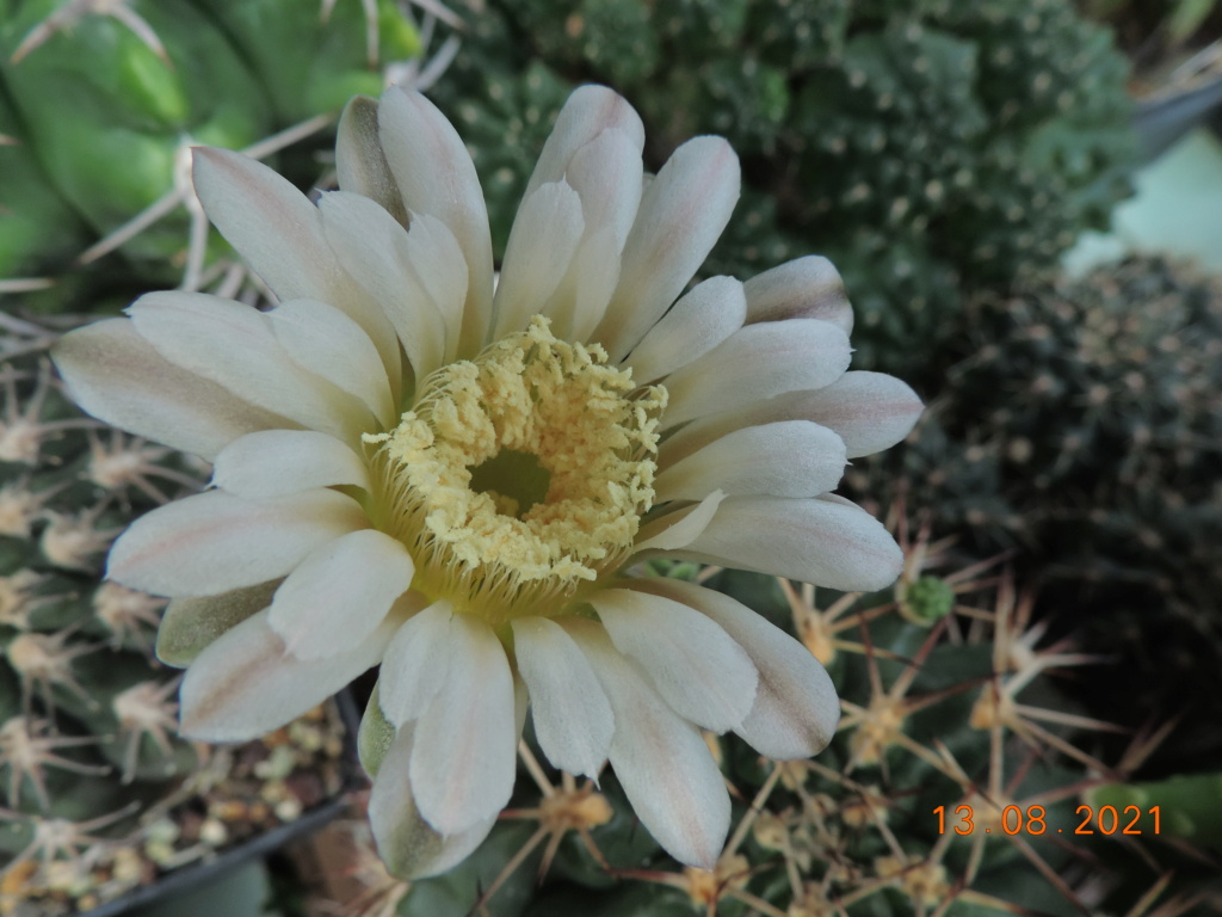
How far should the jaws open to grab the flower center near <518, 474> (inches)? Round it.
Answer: 1 inch
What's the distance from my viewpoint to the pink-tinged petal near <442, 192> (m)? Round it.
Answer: 0.09 metres
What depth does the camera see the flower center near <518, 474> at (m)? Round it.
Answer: 0.11 metres
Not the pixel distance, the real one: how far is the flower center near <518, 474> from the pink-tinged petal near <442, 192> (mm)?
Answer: 25 millimetres
